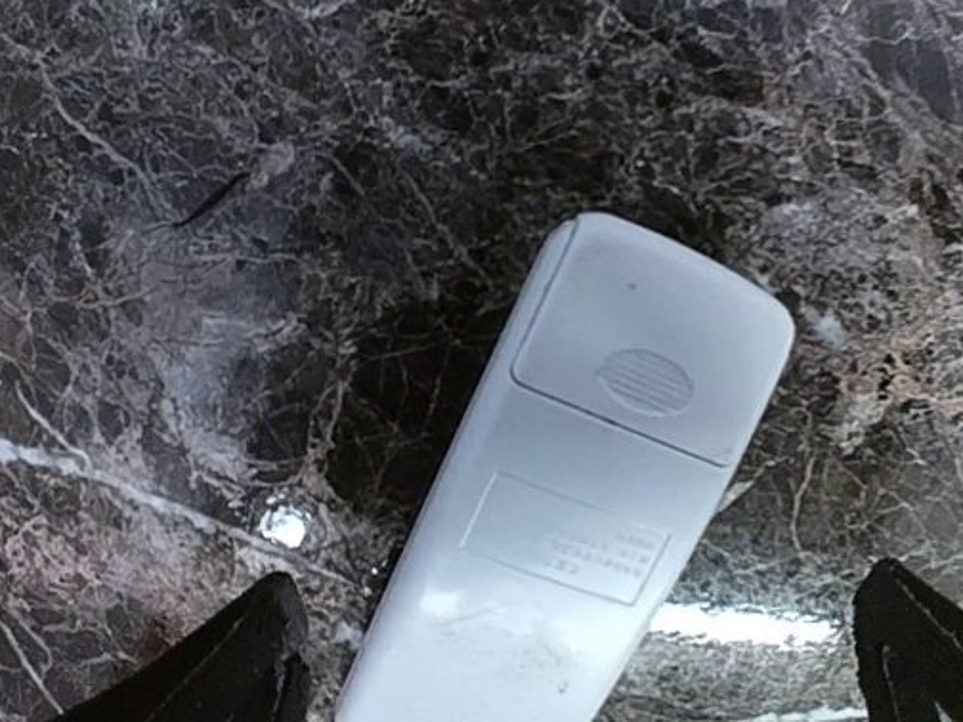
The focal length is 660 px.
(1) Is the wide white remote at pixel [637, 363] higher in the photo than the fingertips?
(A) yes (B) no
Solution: A
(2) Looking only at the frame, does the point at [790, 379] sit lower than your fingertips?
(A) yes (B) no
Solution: B
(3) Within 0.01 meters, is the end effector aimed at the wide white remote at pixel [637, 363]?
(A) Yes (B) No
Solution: B
